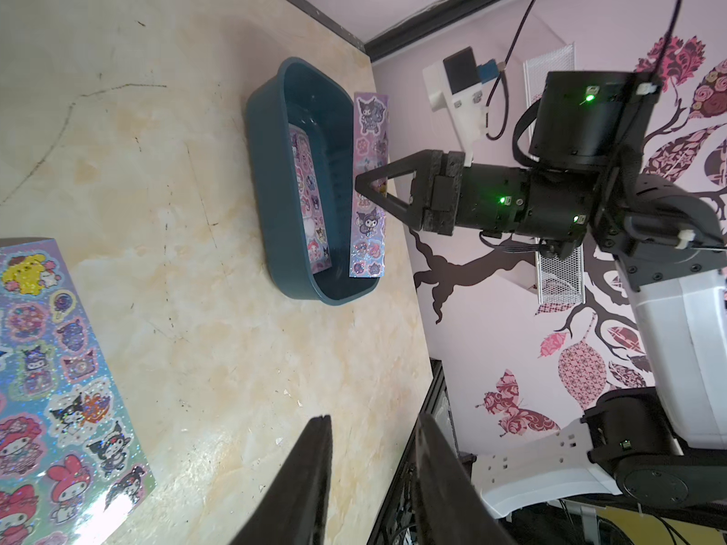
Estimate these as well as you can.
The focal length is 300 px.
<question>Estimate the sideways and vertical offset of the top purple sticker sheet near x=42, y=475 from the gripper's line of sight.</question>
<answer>left: 17.7 cm; down: 8.4 cm</answer>
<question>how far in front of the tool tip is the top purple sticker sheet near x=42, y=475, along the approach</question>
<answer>around 3.6 cm</answer>
